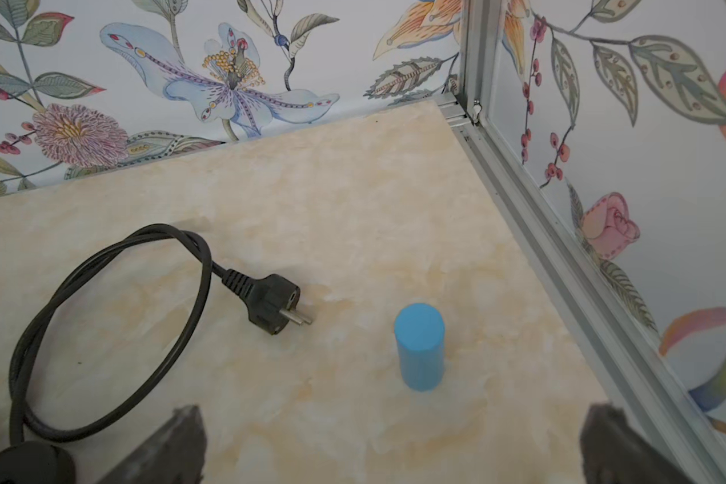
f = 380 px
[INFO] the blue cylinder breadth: 1 inch.
